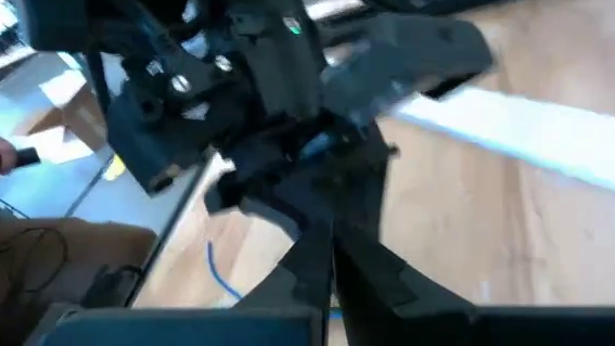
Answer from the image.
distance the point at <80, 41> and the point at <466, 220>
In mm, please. 242 mm
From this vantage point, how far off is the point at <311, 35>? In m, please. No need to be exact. 0.17 m
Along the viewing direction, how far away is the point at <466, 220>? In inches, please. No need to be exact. 10 in
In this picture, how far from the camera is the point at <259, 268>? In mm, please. 283 mm
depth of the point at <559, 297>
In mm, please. 189 mm
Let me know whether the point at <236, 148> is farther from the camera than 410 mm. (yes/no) No
